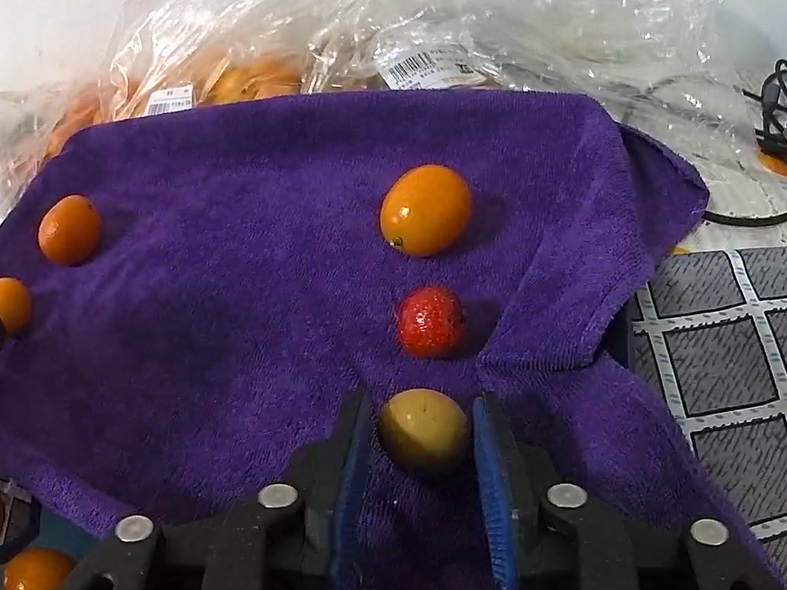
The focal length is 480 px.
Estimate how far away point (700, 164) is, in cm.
20.5
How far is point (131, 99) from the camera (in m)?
0.29
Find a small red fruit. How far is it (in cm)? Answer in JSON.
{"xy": [431, 315], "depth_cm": 14.0}
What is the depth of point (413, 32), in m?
0.23
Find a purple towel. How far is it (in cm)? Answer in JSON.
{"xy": [161, 385], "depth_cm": 15.8}
